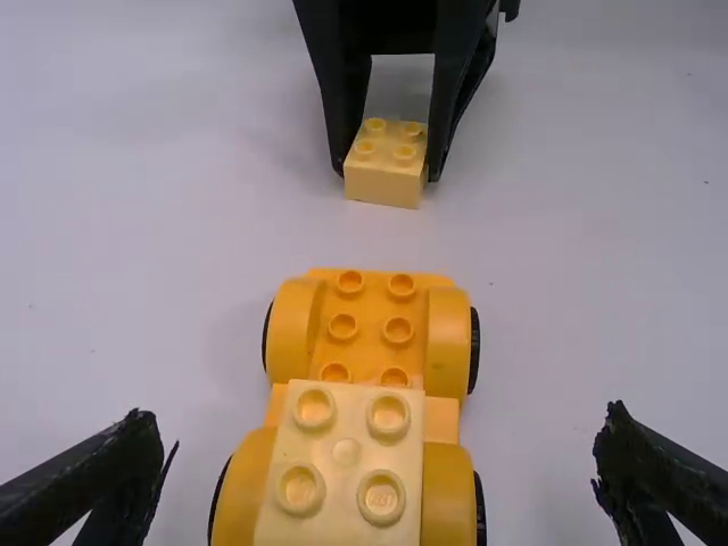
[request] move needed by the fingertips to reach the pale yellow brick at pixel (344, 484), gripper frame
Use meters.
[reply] 0.007 to the left, then 0.005 down, then 0.007 back
